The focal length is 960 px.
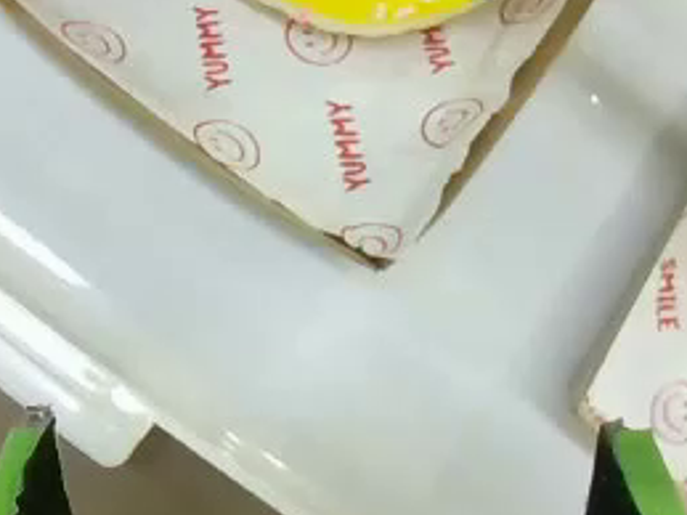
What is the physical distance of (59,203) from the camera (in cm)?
23.4

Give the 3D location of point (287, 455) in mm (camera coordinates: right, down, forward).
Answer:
(-14, 50, 240)

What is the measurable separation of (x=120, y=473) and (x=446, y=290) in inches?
3.84

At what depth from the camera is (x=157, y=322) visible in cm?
23.6

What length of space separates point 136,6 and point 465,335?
4.81 inches

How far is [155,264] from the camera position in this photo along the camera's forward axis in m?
0.238

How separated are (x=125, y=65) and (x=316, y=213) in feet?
0.204

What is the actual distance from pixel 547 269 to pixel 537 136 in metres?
0.036

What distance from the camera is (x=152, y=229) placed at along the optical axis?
23.8 cm

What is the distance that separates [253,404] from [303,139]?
0.224ft

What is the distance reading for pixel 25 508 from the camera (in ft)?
0.416

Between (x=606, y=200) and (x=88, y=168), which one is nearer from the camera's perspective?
(x=88, y=168)

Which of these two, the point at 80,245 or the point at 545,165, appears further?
the point at 545,165

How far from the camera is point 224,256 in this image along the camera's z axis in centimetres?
24.1

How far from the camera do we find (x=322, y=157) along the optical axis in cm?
24.1

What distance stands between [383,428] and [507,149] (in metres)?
0.081

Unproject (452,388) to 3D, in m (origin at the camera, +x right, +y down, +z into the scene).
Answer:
(0.029, 0.035, 0.250)

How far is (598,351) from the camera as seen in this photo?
0.247 metres

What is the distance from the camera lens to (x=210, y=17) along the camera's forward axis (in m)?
0.242

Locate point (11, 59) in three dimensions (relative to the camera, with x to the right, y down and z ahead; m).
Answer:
(-0.085, -0.050, 0.233)
